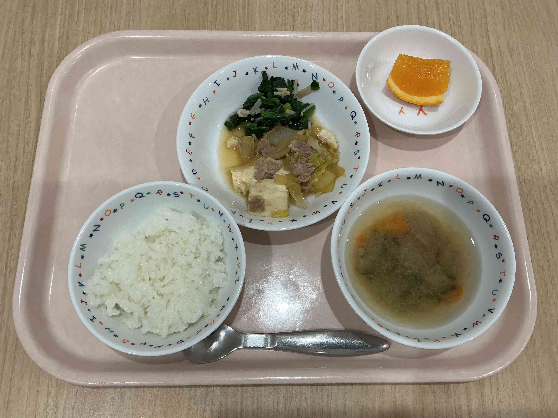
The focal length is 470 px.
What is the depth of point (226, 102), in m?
0.35
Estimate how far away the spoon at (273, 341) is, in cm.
32.6
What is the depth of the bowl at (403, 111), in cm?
38.6
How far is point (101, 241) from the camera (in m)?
0.30
